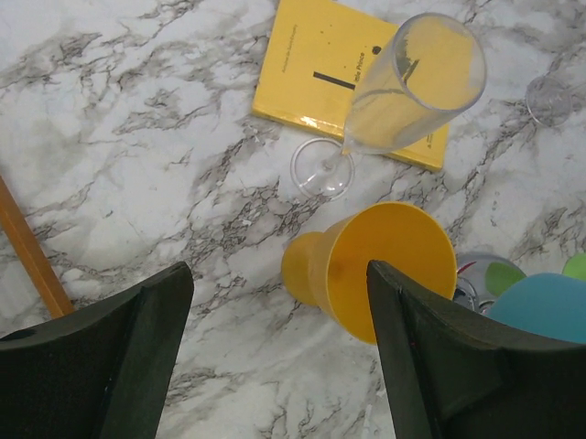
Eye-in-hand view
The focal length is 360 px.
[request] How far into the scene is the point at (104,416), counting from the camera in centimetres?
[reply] 8.0cm.
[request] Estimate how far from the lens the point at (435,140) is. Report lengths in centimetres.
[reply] 39.6cm.
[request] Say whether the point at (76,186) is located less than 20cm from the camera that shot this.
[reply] No.
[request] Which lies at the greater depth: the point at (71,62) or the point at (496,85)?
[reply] The point at (496,85).
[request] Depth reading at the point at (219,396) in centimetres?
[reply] 33.5cm.
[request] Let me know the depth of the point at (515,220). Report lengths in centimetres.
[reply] 42.5cm.
